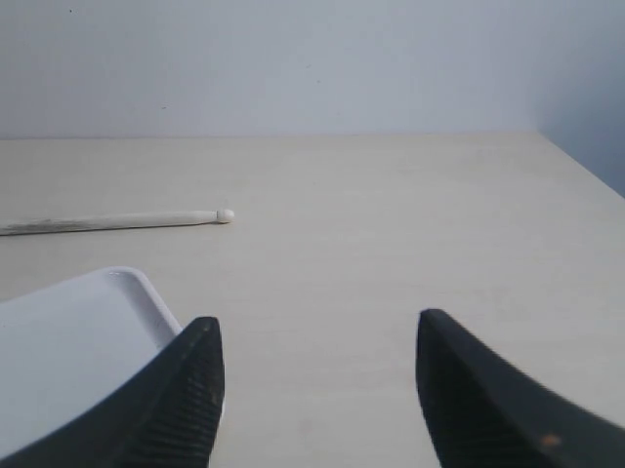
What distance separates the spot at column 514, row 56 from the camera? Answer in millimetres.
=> 649 mm.
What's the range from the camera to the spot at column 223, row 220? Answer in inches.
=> About 19.5 in from the camera.
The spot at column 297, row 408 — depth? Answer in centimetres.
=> 31.3 cm or so.
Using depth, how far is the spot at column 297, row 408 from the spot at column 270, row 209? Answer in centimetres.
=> Looks like 25.1 cm.
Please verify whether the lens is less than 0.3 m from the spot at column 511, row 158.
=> No
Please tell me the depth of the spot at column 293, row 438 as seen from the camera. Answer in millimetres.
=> Maybe 294 mm.
